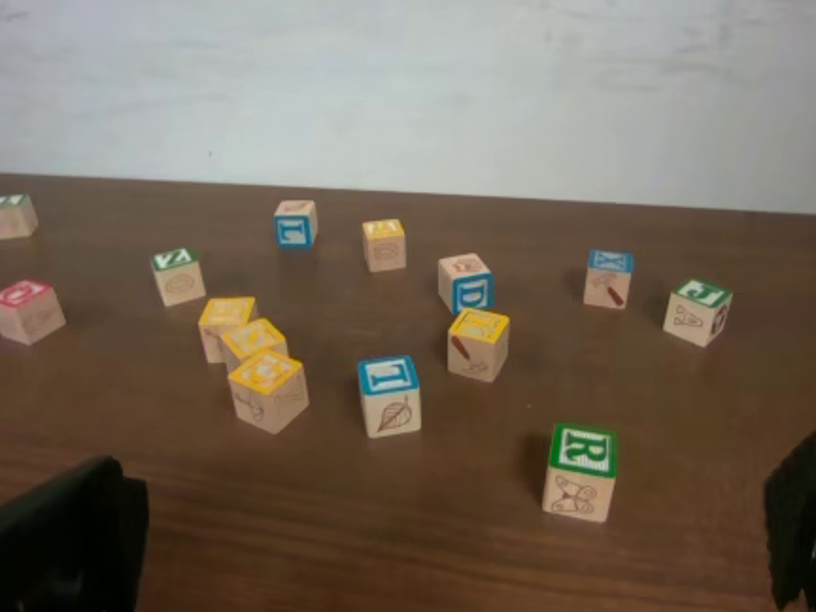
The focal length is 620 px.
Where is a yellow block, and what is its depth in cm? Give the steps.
Pixel: (478, 325)
Opposite edges: (456, 320), (502, 330)
Apparent size = sqrt((502 - 456)^2 + (330 - 320)^2) = 47 px
Actual size: about 3.0 cm
Depth = focal length * actual size / apparent size = 620 * 3.0 / 47 = 39.6 cm
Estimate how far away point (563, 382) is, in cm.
38.3
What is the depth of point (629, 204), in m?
0.622
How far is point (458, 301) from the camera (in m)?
0.446
